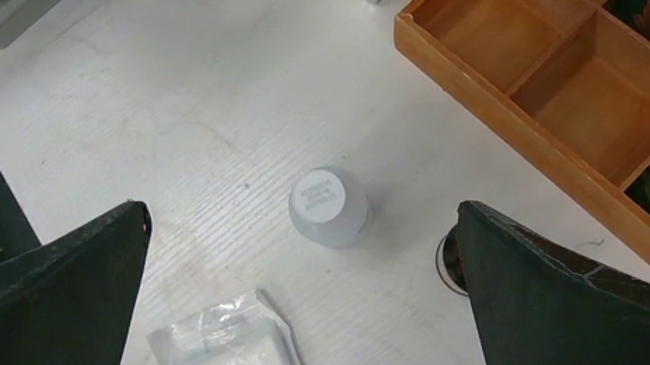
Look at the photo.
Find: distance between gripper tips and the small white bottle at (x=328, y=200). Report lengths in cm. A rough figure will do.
Approx. 13 cm.
